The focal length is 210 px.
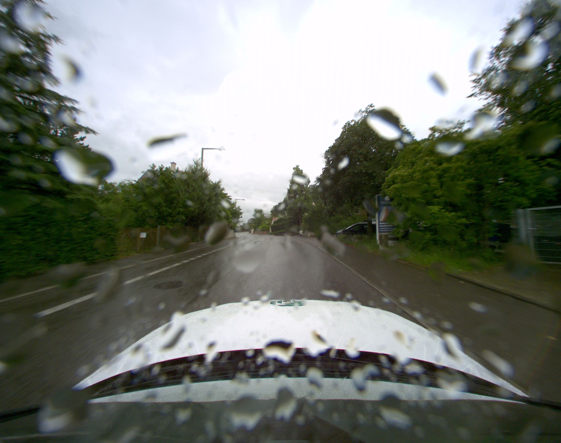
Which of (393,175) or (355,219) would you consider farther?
(355,219)

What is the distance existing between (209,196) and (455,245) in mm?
13785

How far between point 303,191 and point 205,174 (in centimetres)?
3492

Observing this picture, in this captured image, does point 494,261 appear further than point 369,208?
No

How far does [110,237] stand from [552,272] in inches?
539

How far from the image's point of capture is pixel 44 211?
6.01 metres

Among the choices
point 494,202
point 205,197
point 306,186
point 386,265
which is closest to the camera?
point 386,265

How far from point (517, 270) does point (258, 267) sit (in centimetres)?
710

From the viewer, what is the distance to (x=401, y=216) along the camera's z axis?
8.61m

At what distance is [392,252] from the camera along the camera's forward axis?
8.33m

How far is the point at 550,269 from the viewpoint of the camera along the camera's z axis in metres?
5.25

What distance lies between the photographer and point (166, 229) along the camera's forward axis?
12.4 meters

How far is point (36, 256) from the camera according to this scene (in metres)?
5.85

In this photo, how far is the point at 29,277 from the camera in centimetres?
560

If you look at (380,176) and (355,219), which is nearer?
(380,176)

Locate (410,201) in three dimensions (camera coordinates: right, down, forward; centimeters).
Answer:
(472, -71, 784)

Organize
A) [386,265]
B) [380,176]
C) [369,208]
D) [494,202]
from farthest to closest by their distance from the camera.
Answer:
[369,208] → [380,176] → [494,202] → [386,265]

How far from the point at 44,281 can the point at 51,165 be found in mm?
3251

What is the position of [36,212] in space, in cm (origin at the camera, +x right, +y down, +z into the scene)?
(-685, -23, 579)

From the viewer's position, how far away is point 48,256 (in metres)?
6.17

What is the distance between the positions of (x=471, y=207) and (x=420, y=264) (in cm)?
518

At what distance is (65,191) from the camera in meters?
7.11

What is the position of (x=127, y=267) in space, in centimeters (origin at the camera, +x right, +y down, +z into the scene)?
(-543, 160, 724)
